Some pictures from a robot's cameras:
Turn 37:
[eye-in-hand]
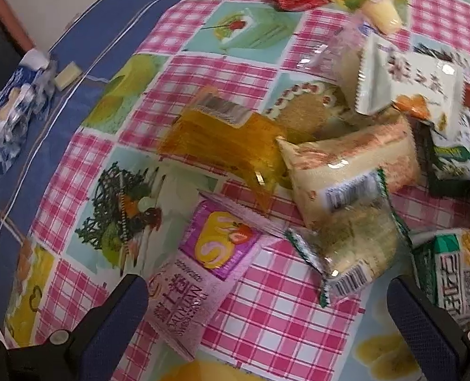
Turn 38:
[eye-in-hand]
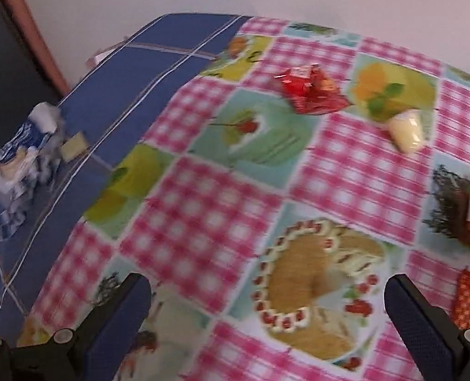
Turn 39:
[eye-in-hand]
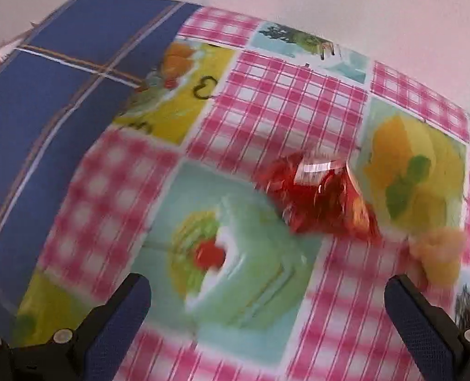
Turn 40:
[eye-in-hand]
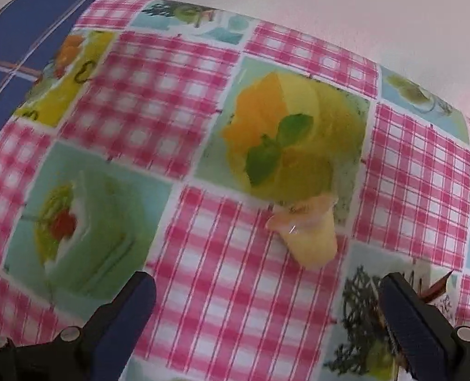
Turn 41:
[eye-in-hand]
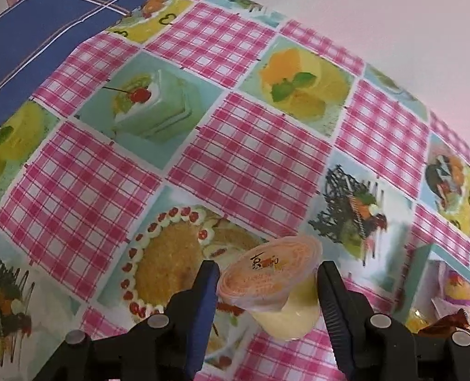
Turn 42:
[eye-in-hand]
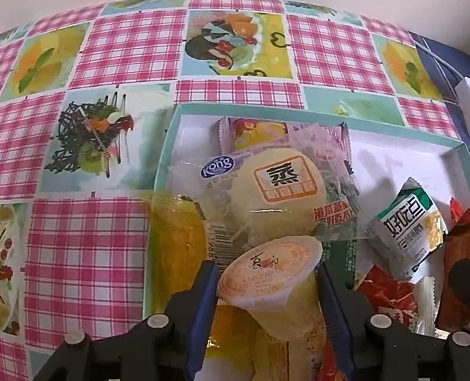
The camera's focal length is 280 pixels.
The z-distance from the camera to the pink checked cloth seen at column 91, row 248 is 7.5 inches.
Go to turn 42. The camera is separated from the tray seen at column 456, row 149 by 9.1 inches.
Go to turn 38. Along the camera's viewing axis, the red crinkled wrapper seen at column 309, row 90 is 10.7 inches out.
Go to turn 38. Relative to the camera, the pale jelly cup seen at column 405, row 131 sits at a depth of 9.2 inches.
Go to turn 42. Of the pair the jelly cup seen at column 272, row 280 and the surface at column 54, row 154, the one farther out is the surface at column 54, row 154.
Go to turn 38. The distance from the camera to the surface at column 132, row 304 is 3.6 inches.
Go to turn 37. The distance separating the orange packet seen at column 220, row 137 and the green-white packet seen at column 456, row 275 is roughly 7.1 inches.
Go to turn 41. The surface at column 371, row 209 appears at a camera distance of 10.4 inches.
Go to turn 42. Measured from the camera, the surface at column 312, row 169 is 5.9 inches away.
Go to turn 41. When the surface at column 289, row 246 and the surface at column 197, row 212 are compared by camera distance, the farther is the surface at column 197, row 212.
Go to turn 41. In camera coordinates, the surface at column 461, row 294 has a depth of 8.1 inches.
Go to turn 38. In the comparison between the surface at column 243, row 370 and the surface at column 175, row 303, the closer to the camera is the surface at column 243, row 370.
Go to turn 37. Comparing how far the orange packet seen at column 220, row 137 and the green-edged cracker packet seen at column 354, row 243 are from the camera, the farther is the orange packet.
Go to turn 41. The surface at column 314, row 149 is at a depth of 10.9 inches.
